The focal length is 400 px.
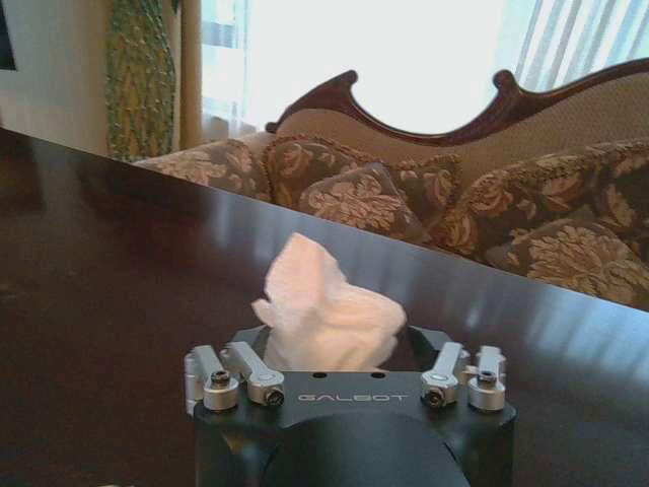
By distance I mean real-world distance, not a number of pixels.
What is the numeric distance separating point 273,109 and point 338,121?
880 millimetres

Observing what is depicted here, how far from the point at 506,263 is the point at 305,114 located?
977mm

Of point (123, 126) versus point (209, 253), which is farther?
point (123, 126)

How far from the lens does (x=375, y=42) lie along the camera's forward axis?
1985 millimetres

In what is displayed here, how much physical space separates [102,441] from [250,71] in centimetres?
242.4

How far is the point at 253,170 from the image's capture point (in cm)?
141.0

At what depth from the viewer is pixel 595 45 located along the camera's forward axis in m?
1.680

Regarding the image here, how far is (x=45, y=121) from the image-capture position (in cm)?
219.8

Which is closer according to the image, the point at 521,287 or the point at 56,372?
the point at 56,372

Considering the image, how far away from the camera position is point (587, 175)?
1.126m

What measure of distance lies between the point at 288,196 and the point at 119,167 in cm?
98.9

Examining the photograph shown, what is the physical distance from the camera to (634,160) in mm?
1073

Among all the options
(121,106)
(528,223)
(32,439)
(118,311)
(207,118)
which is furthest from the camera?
(207,118)

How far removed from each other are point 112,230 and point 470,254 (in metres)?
1.109

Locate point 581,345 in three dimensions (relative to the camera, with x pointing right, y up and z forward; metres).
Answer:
(0.180, -0.068, 0.271)

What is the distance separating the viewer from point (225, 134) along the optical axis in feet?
8.258

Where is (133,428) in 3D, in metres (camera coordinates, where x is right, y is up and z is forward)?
(-0.081, -0.079, 0.171)

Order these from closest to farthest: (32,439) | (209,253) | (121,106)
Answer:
(32,439), (209,253), (121,106)

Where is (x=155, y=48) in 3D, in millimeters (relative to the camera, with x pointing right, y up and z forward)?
(-698, 839, 1661)

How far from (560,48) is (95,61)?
2508 millimetres

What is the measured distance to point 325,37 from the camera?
206.6 centimetres

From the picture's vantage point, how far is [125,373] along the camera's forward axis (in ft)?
0.646
